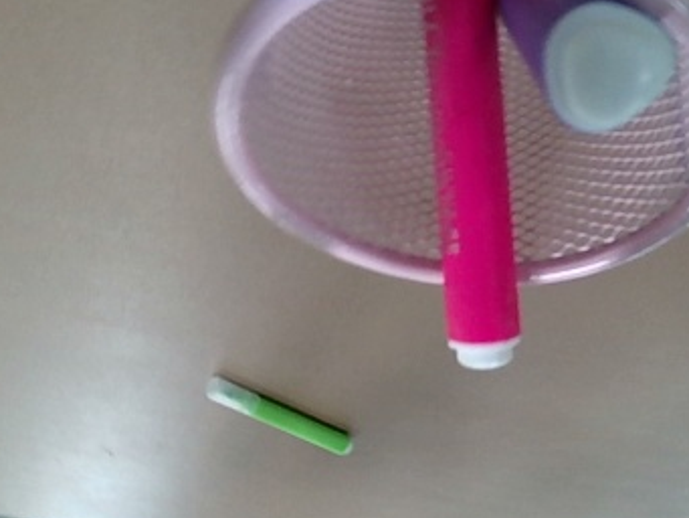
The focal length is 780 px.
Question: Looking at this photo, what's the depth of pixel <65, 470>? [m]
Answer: 0.806 m.

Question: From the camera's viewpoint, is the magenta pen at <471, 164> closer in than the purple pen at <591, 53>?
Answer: No.

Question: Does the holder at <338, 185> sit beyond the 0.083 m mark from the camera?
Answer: Yes.

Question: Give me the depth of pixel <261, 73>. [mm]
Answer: 133 mm.

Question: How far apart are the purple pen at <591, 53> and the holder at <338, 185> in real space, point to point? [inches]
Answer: 2.8 in.

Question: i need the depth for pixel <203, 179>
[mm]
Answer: 321 mm.

